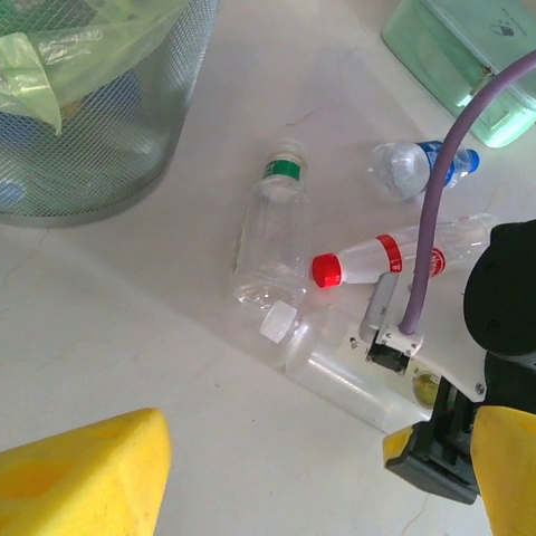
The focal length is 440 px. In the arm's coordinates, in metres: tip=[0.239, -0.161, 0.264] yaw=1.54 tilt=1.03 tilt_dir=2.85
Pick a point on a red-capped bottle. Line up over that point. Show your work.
Red-capped bottle: at (396, 255)
Spot straight below the gripper: (175, 493)
Error right in the picture ≈ 0.163 m
Error up in the picture ≈ 0.196 m
Picture right, in the arm's axes = (cos(yaw), sin(yaw)) = (cos(1.54), sin(1.54)) = (0.031, 1.000)
Picture up, in the arm's axes = (-sin(yaw), cos(yaw)) = (-1.000, 0.031)
Move = error right * picture right + error up * picture up = 0.163 * (0.031, 1.000) + 0.196 * (-1.000, 0.031) = (-0.191, 0.169) m
Target = tip + move = (0.239, -0.161) + (-0.191, 0.169) = (0.048, 0.008) m
Length of the move = sqrt((-0.191)^2 + 0.169^2) = 0.255 m
Lined up before moving (within 0.02 m)? 0.255 >= 0.02, so no
